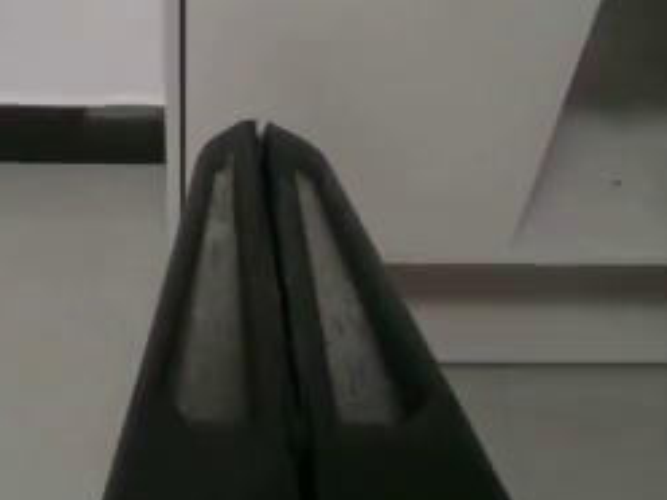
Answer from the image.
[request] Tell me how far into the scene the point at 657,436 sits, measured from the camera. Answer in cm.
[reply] Approximately 72.4 cm.
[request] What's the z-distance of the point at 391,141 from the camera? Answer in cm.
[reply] Around 54.0 cm.
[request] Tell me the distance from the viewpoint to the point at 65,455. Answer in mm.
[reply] About 632 mm from the camera.
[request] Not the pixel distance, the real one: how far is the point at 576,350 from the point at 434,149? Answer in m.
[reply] Roughly 0.266 m in a straight line.
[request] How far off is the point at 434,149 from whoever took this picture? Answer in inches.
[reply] The camera is 21.7 in from the point at 434,149.
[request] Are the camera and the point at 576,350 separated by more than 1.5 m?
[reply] no
